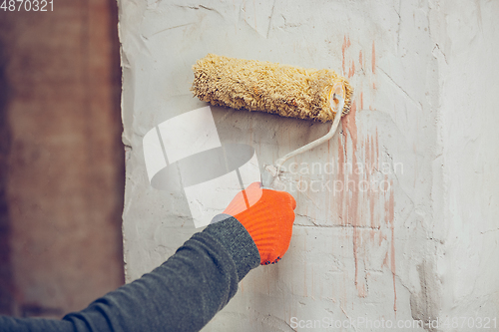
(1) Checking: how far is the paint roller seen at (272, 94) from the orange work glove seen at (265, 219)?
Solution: Roughly 174 mm in a straight line.
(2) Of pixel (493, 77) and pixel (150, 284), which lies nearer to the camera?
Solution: I'd say pixel (150, 284).
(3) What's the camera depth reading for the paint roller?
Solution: 560 mm.
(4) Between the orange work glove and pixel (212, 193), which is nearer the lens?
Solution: It looks like the orange work glove is nearer.
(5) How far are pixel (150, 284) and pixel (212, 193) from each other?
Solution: About 248 mm, straight-line.
